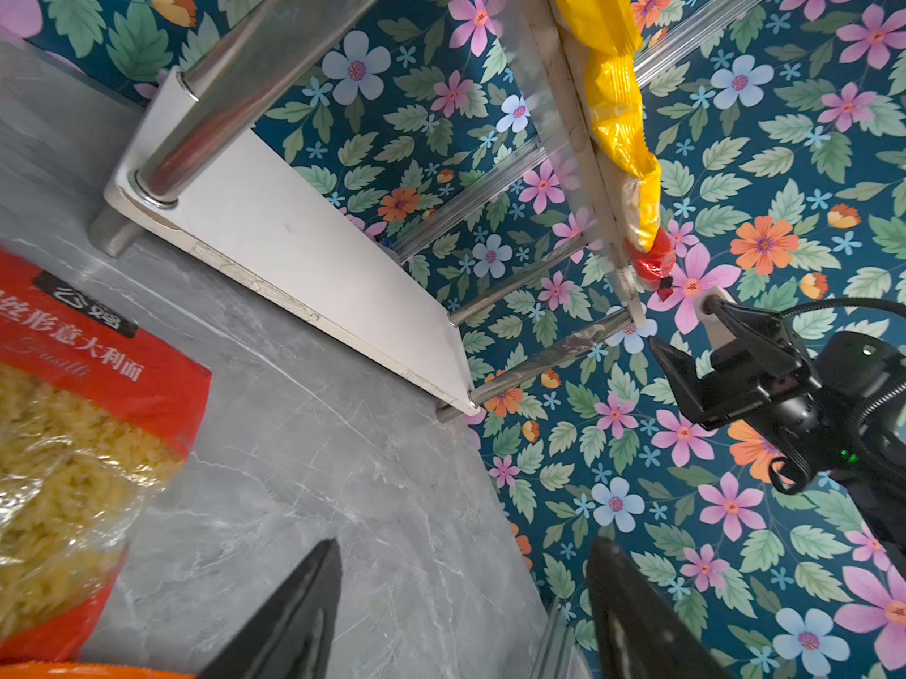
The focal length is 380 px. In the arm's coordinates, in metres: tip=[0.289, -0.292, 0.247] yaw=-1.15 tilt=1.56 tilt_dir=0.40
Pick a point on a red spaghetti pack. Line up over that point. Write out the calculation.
Red spaghetti pack: at (77, 402)
Going straight down, the gripper lands: below the image
Offset right in the image ~ -0.090 m
Offset up in the image ~ 0.103 m
Image right, in the arm's axes = (cos(yaw), sin(yaw)) = (cos(-1.15), sin(-1.15)) = (0.408, -0.913)
Image up, in the arm's axes = (-sin(yaw), cos(yaw)) = (0.913, 0.408)
Move = offset right * image right + offset up * image up = -0.090 * (0.408, -0.913) + 0.103 * (0.913, 0.408) = (0.057, 0.124) m
Goal = tip + move = (0.289, -0.292) + (0.057, 0.124) = (0.346, -0.168) m
Length of the move = sqrt(0.057**2 + 0.124**2) = 0.136 m
Lined up already (within 0.02 m)? 0.136 >= 0.02, so no
